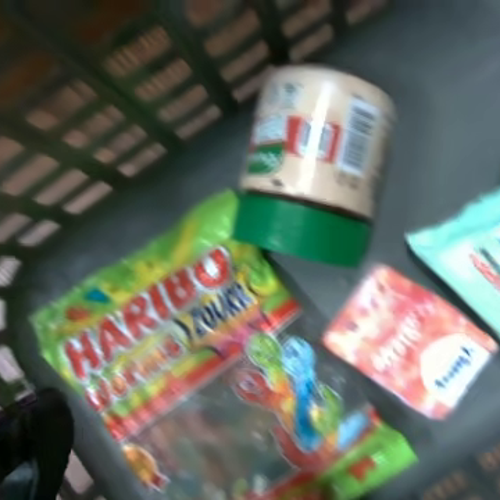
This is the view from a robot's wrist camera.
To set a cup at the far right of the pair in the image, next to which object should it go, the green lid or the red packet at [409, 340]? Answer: the red packet
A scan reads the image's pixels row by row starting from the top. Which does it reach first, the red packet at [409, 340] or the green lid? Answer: the green lid
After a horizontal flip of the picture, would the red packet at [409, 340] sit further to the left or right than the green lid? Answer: left
